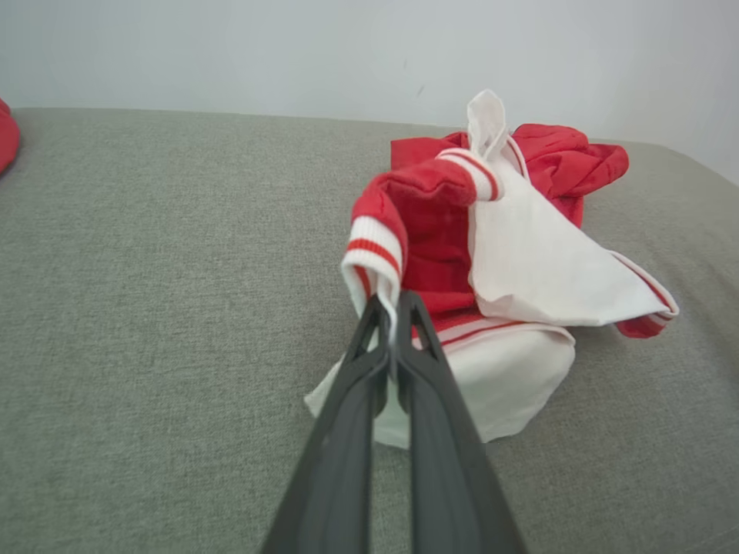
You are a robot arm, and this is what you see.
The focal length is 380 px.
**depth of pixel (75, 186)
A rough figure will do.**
0.27 m

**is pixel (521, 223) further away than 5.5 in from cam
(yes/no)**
yes

